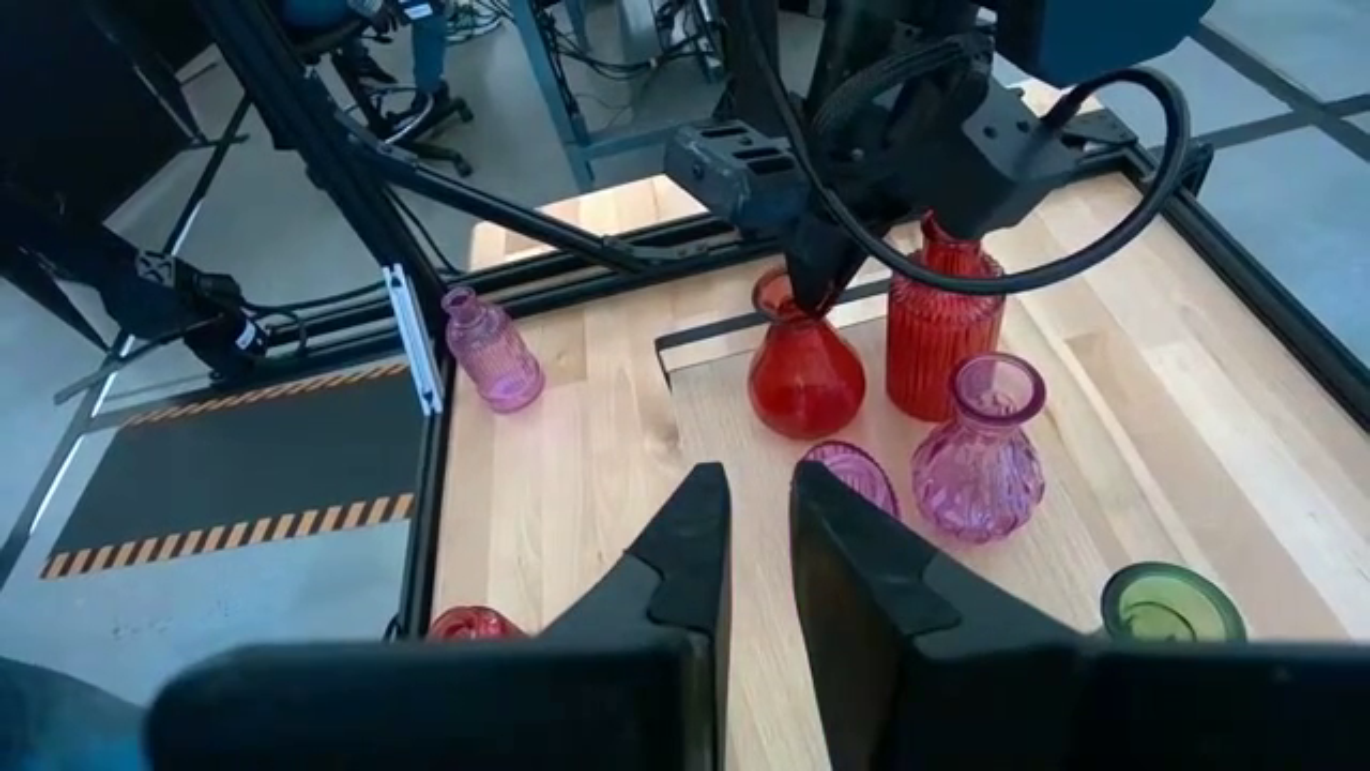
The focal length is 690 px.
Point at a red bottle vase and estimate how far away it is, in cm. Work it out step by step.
Pixel: (805, 378)
Edges: (750, 398), (832, 326)
Size in pixels = √((832 − 750)² + (398 − 326)²) = 109 px
Actual size ≈ 6.7 cm
Depth = focal length × actual size ÷ size in pixels = 690 × 6.7 ÷ 109 = 42.4 cm
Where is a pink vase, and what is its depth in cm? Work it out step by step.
Pixel: (977, 470)
Edges: (919, 448), (1032, 448)
Size in pixels = 1032 − 919 = 113 px
Actual size ≈ 5.1 cm
Depth = focal length × actual size ÷ size in pixels = 690 × 5.1 ÷ 113 = 31.1 cm
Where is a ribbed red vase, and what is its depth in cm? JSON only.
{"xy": [938, 322], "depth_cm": 35.2}
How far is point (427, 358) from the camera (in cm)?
69.2
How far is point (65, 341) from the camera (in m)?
2.357
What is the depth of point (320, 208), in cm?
252.1
